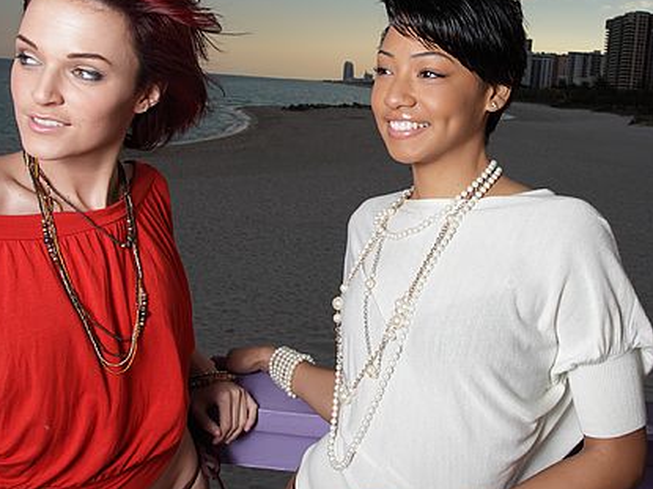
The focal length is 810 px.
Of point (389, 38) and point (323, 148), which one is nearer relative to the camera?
point (389, 38)

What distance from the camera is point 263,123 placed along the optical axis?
34.2m

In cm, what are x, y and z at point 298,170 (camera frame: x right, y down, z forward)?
(-54, -145, 1571)

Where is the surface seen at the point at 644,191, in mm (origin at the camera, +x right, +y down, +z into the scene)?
(5909, -999, 14656)

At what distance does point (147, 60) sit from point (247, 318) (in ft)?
15.5

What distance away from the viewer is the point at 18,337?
3.97ft

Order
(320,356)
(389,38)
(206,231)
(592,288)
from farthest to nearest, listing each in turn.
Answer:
1. (206,231)
2. (320,356)
3. (389,38)
4. (592,288)

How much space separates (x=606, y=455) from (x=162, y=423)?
71 cm

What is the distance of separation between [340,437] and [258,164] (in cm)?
1561

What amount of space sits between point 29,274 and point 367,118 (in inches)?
1513

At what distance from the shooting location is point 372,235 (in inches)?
53.2

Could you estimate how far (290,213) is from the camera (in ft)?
34.5

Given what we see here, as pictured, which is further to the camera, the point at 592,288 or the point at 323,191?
the point at 323,191

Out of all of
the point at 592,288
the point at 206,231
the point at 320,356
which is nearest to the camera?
the point at 592,288

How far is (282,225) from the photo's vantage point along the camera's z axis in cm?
960

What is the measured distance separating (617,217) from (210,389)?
10.7m

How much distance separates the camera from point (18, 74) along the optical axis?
1246 millimetres

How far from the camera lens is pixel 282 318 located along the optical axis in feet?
19.6

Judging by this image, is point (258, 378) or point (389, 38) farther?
point (258, 378)

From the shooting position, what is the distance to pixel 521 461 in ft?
3.95

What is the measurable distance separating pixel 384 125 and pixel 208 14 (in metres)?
0.36

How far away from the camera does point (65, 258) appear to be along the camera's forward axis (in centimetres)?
127

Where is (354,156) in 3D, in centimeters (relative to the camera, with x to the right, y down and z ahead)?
(71, -216, 1958)
